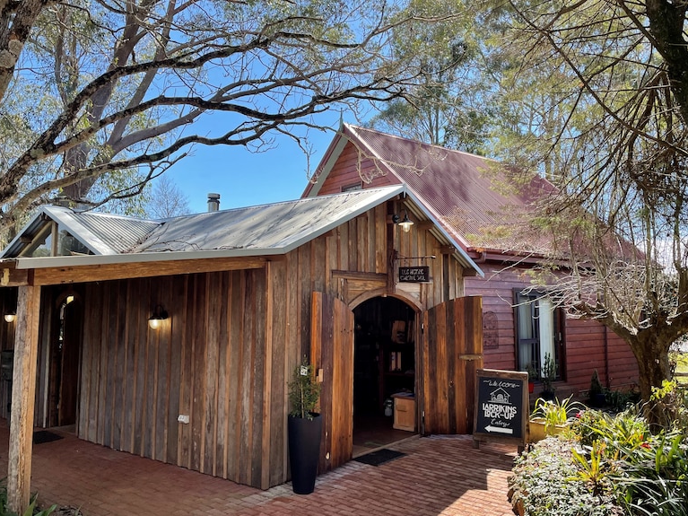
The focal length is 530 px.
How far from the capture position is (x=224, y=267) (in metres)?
5.42

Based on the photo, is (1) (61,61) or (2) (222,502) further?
(1) (61,61)

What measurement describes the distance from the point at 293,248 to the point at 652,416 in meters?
4.34

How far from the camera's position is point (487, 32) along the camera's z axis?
216 inches

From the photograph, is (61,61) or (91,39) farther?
(61,61)

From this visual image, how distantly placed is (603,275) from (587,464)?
2286 mm

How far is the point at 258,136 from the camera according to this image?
24.1ft

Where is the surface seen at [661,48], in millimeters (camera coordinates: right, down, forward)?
(2049, -1349, 3363)

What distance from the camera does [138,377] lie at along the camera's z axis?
271 inches

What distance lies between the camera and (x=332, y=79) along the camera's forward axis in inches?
293

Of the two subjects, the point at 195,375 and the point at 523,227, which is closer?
the point at 195,375

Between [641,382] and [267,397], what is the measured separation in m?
4.15

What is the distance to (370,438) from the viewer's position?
305 inches

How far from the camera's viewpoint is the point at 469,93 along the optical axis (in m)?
8.35

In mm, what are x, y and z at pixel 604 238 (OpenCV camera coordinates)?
(3341, -254, 6714)

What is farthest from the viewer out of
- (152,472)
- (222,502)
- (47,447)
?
(47,447)

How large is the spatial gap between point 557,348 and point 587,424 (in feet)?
20.3

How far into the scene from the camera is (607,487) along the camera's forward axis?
12.9 ft

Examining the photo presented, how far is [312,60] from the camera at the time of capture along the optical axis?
7.29 m

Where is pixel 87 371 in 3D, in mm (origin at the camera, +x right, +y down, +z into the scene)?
(-3650, 1610, 7682)

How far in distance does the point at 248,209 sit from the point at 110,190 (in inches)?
225

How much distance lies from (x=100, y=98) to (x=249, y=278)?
8039 millimetres

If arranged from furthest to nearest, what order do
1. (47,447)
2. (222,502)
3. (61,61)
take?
(61,61), (47,447), (222,502)
